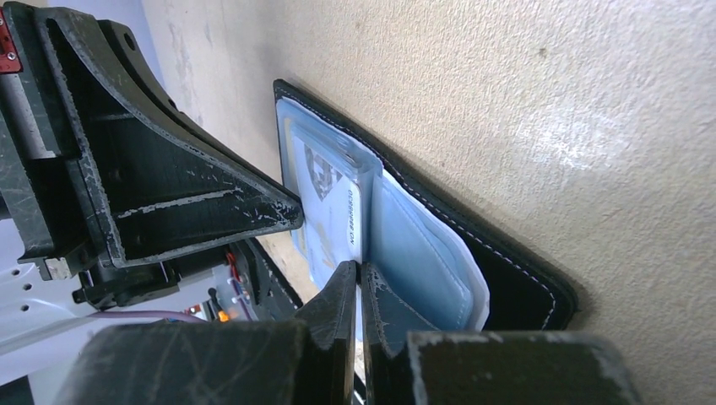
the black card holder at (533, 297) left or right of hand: Right.
